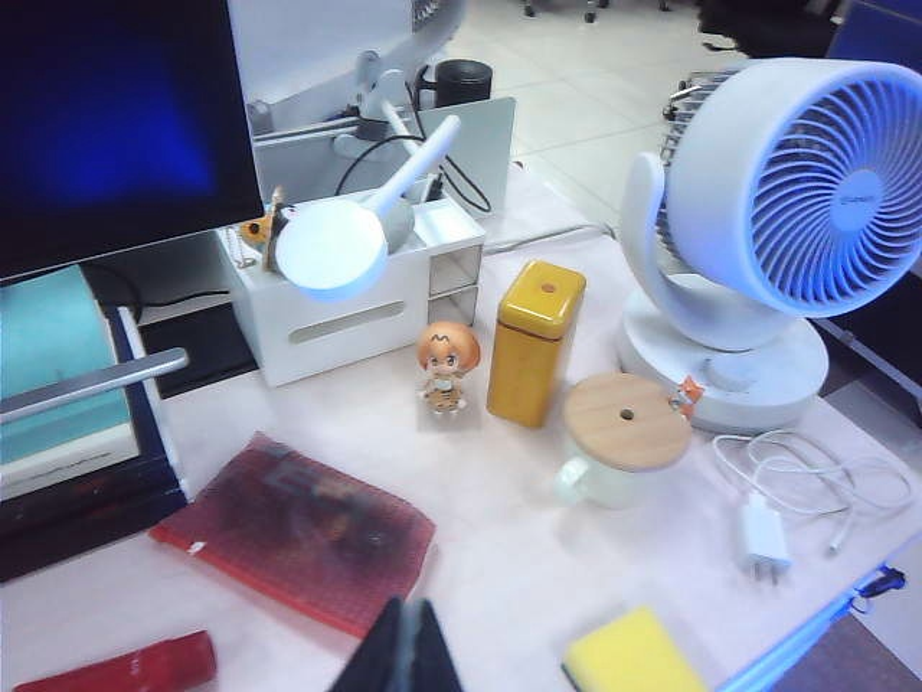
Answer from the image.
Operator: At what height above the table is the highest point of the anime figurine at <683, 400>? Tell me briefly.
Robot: Its top is 95 mm up.
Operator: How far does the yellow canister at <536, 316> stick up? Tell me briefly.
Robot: I'd say 136 mm.
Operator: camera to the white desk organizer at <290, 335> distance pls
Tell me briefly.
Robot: Somewhere near 616 mm.
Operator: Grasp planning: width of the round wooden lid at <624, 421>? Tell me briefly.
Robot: 100 mm
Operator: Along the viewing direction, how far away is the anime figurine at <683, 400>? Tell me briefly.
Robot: Somewhere near 551 mm.
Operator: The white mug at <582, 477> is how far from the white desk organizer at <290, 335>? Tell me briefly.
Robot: approx 298 mm
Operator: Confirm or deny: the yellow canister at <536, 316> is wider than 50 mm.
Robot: yes
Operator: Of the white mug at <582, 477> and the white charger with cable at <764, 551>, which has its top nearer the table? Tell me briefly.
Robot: The white charger with cable is less tall.
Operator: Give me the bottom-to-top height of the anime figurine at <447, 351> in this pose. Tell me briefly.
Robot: It stands 98 mm high.
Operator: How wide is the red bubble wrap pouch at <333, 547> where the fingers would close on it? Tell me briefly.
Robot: Something like 103 mm.
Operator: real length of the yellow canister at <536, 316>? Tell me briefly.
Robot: Looks like 153 mm.
